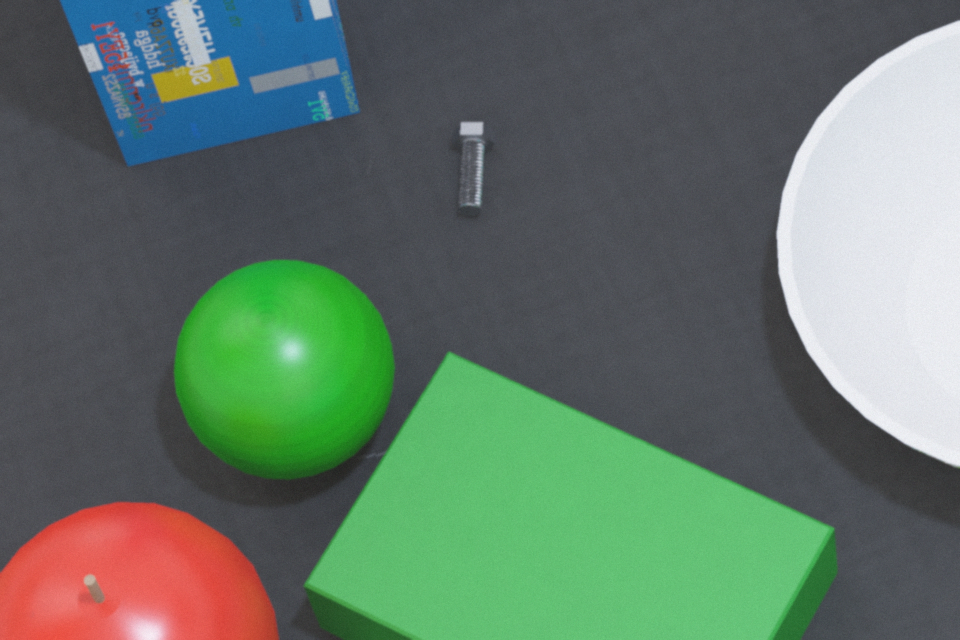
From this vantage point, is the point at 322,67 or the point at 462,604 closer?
the point at 462,604

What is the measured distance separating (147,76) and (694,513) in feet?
0.573

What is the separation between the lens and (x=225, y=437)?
0.823m

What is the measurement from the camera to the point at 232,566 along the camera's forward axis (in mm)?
794

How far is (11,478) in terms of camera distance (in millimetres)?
864

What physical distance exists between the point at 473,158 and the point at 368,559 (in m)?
0.119

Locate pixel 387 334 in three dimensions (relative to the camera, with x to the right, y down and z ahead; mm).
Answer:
(-22, 3, 836)

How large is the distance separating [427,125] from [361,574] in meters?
0.136

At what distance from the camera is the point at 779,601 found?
2.615 feet

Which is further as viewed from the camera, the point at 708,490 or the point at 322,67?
the point at 322,67

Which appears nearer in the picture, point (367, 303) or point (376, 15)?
point (367, 303)

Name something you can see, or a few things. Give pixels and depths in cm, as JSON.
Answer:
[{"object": "box", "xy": [558, 533], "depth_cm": 81.1}]

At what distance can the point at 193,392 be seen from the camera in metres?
0.825

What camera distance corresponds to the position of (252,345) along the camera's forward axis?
81.5 centimetres

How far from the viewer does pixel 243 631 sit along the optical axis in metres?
0.786

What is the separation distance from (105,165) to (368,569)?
148 mm

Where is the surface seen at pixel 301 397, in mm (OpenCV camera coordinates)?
(-41, 18, 815)

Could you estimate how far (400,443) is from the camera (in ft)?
2.712
